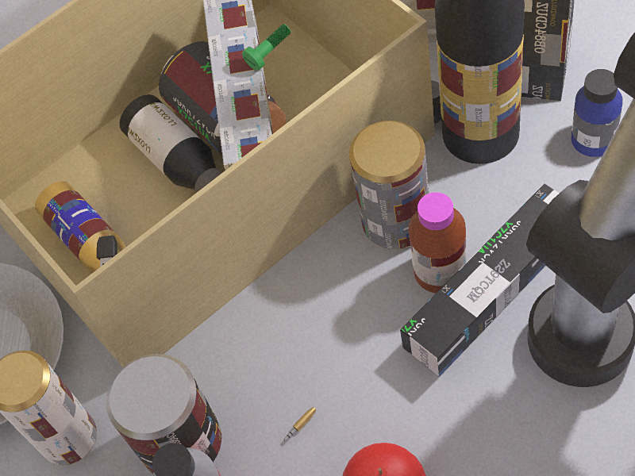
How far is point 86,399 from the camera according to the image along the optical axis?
1.03 metres

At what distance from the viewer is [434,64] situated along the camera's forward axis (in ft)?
3.84

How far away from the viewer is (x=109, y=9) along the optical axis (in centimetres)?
108.3

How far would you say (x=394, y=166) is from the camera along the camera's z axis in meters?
0.97

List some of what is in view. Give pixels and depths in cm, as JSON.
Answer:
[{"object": "bolt", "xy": [265, 47], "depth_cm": 103.8}, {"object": "can", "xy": [388, 180], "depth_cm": 96.4}]

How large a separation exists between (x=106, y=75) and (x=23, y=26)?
197mm

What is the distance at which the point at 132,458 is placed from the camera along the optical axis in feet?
3.26

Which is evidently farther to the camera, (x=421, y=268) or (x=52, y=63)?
(x=52, y=63)

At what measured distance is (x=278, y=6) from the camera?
4.028ft

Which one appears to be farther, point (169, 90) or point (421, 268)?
point (169, 90)

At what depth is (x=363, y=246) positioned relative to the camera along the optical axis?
3.519ft

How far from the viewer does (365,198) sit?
3.288 feet

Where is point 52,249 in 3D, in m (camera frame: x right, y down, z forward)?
(-0.261, 0.011, 1.114)

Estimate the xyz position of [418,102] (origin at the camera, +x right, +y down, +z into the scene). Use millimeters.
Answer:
(95, -127, 1064)

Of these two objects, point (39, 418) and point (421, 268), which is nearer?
point (39, 418)

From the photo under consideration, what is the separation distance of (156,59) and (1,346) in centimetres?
33.5

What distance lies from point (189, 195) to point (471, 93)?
302 mm

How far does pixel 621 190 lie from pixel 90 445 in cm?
50.9
